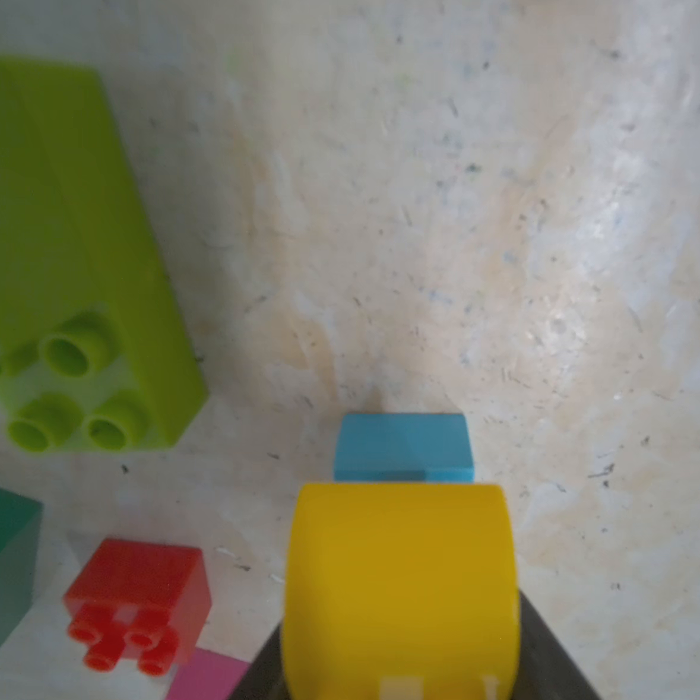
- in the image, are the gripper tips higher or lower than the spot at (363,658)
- higher
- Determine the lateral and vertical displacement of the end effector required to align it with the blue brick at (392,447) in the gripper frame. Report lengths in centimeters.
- left: 0.2cm and up: 3.4cm
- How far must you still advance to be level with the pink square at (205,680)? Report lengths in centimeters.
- 2.5cm
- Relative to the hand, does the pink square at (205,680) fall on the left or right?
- left
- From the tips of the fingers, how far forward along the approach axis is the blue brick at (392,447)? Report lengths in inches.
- 0.4in
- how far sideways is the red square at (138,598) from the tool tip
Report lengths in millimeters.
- left: 76mm
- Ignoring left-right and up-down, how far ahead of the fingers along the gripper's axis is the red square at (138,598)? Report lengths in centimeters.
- 1.3cm
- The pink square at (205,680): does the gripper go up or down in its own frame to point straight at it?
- down
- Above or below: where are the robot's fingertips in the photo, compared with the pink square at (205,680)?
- above
